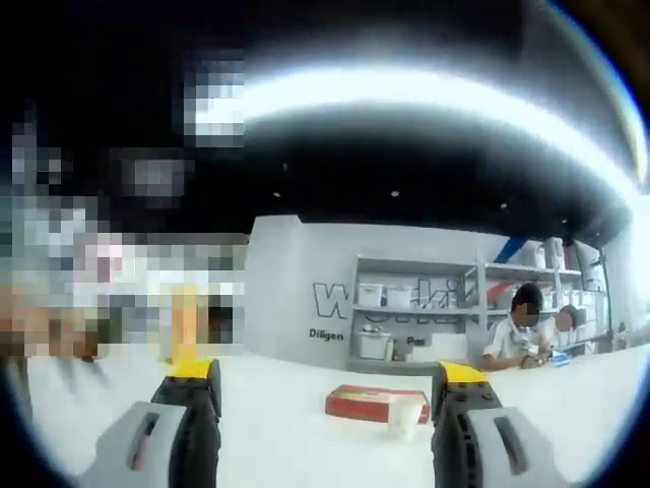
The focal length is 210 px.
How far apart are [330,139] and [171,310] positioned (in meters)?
2.239

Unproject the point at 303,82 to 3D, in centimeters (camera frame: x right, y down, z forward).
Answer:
(-19.9, -137.2, 118.9)

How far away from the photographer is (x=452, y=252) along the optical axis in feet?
9.624

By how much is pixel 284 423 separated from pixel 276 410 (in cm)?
6.8

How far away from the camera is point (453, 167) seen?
2091 millimetres

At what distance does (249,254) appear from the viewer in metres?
3.031

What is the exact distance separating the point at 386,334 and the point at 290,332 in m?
1.248

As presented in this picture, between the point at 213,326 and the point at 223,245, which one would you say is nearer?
the point at 213,326

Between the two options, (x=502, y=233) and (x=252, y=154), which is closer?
(x=252, y=154)

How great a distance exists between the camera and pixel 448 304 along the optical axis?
2.622m

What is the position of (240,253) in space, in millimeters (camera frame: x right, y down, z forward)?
(-1610, -160, 3628)

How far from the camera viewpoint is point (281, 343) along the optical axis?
8.580 feet

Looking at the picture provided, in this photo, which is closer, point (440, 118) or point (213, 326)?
point (440, 118)

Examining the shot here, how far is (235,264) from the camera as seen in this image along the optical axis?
140.11 inches

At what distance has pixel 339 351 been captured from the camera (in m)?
2.527

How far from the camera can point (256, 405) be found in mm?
365

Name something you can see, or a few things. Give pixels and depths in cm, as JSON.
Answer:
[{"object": "box", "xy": [376, 403], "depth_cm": 39.6}, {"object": "cup", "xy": [408, 418], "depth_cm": 29.2}]

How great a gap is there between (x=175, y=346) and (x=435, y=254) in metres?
3.235
